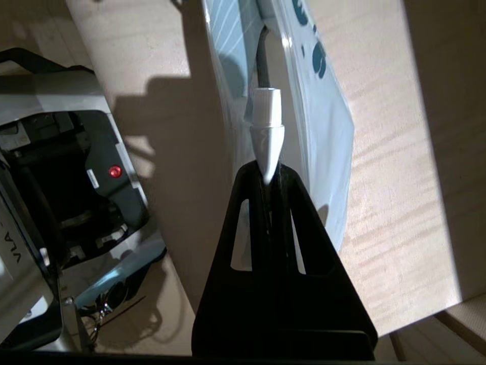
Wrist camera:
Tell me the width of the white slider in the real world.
About 11mm.

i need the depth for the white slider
About 107mm.

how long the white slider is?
About 32mm.

